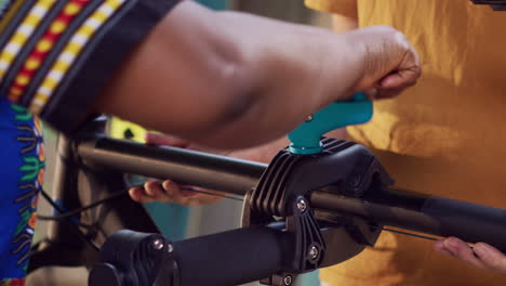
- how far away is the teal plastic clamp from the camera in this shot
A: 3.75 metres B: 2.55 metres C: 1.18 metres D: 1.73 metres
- C
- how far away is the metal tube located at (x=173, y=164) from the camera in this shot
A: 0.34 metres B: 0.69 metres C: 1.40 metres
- C
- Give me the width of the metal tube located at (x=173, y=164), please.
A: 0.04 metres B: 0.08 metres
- A
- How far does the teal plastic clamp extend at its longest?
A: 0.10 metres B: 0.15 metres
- A
